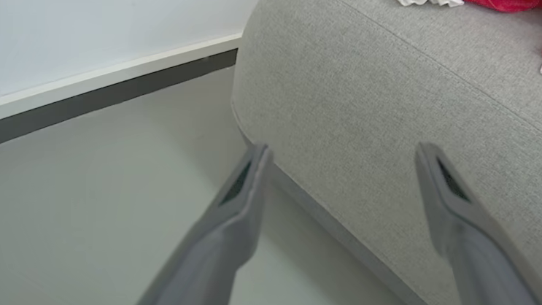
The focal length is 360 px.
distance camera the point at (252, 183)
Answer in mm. ~93 mm
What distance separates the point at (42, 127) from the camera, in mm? ~561 mm
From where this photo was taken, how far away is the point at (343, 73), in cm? ~32.1 cm
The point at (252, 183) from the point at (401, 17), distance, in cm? ~27.5 cm
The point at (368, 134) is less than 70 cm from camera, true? yes
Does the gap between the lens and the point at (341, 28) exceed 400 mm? no
